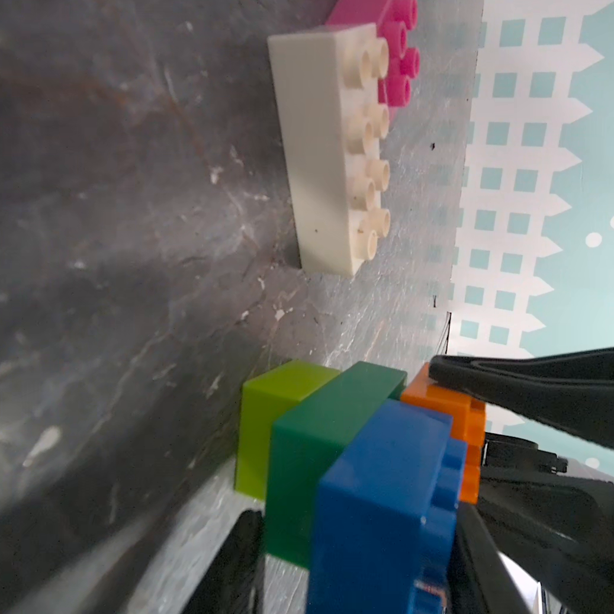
Input: The gripper must shift which way to line up with the orange brick @ (424, 393), left or right?
Output: Right
Input: The gripper must shift which way to line up with the lime brick @ (274, 391), left or right?
Output: Left
Input: how far forward along the approach axis is the lime brick @ (274, 391) relative to the finger tips
In centimeters, please.
Output: Approximately 2.8 centimeters
Input: How far off is the blue brick @ (392, 482) from the hand's fingertips, in centimeters?
Output: Approximately 2.3 centimeters
Input: In the tool frame, where vertically is the orange brick @ (424, 393) compared with the gripper's line of pointing, in centimeters?
Output: Up: 0.3 centimeters
